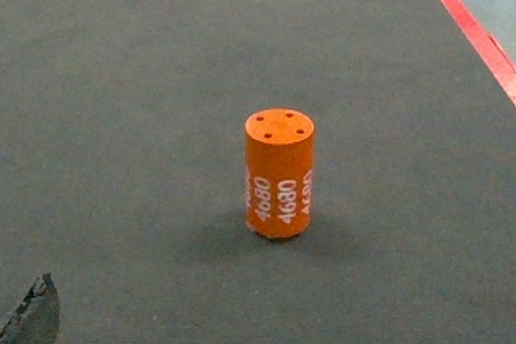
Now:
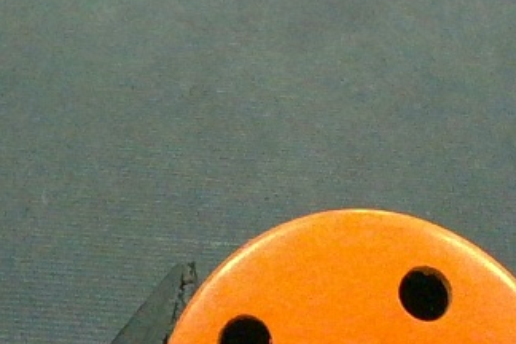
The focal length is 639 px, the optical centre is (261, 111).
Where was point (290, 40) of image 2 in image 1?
hidden
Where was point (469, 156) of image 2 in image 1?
[387, 175]
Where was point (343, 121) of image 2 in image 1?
hidden
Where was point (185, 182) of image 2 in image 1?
[198, 194]
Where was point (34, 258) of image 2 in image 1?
[104, 232]
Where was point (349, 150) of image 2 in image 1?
hidden
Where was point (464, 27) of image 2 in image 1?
[388, 112]
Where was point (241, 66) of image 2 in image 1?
[234, 138]
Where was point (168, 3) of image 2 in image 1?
[185, 110]
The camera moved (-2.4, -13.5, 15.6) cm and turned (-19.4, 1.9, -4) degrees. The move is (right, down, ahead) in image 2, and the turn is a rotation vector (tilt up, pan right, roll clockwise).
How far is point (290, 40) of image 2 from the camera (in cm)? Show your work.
Match in image 1: hidden, so can't triangulate
Depth: about 37.9 cm
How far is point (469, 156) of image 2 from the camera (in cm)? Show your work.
Match in image 1: (387, 175)
Lens distortion: small
Corrected for the turn = (387, 175) rotated by (19.4, -1.9, 4) degrees = (370, -36)
Shift in y = -36 - 156 = -192 px
Pixels from centre = -36 - 111 = -147 px
Depth = (focal length * move down - pixels from centre * move ahead) / shift = (639 * (-13.5) - (-147) * 15.6) / (-192) = (-8626.5 - (-2293.2)) / (-192) = -6333.3 / (-192) = 33.0 cm
